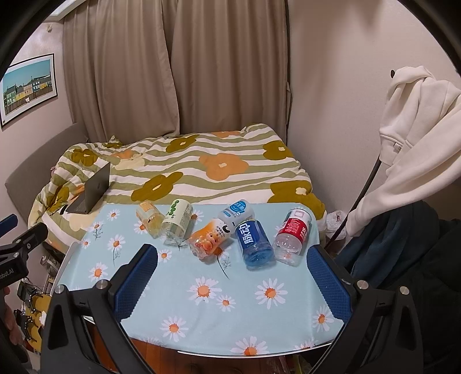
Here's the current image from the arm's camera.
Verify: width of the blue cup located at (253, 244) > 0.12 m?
No
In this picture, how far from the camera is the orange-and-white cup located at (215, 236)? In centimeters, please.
37.3 cm
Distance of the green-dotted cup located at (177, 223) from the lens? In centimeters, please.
39.5 cm
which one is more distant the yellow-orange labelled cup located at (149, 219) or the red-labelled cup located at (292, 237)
The yellow-orange labelled cup
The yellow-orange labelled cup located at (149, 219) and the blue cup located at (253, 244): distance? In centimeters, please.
26.0 cm
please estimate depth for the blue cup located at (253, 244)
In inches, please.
13.3 in
